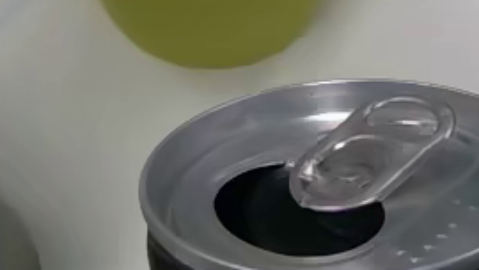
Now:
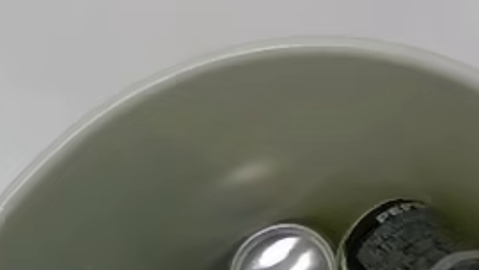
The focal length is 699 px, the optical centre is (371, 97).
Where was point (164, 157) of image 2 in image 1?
out of view
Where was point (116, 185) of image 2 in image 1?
out of view
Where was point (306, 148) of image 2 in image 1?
out of view
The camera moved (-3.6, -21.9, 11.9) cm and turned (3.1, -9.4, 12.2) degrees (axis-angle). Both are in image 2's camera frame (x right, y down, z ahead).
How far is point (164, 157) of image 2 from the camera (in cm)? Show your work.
Match in image 1: out of view, so can't triangulate
Estimated depth ≈ 24.3 cm
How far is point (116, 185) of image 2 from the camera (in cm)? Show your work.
Match in image 1: out of view, so can't triangulate
Estimated depth ≈ 23.4 cm
